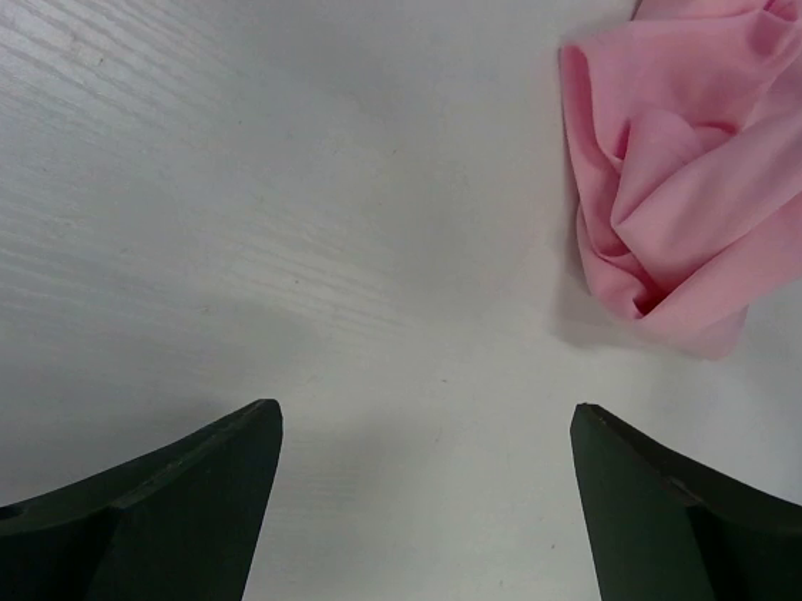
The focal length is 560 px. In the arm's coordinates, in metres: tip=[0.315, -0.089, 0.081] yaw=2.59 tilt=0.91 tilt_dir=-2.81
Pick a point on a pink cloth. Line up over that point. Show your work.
Pink cloth: pixel (730, 181)
Going straight down, the gripper lands at: (316, 366)
Offset right in the picture ≈ 0.146 m
Offset up in the picture ≈ 0.065 m
Picture right, in the arm's axes = (cos(yaw), sin(yaw)) = (cos(2.59), sin(2.59)) = (-0.852, 0.524)
Picture up, in the arm's axes = (-sin(yaw), cos(yaw)) = (-0.524, -0.852)
Move = offset right × picture right + offset up × picture up = 0.146 × (-0.852, 0.524) + 0.065 × (-0.524, -0.852) = (-0.158, 0.021) m
Goal = tip + move = (0.315, -0.089) + (-0.158, 0.021) = (0.157, -0.068) m
Length of the move = √((-0.158)² + 0.021²) = 0.159 m
Lined up before moving (within 0.02 m)? 0.159 ≥ 0.02, so no
